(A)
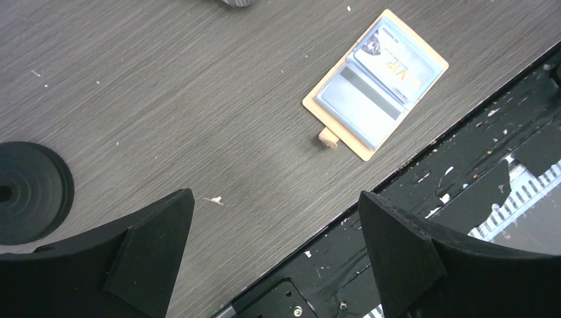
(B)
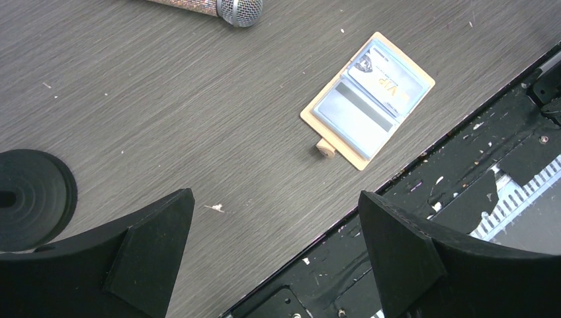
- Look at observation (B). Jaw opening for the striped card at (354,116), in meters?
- roughly 0.102m
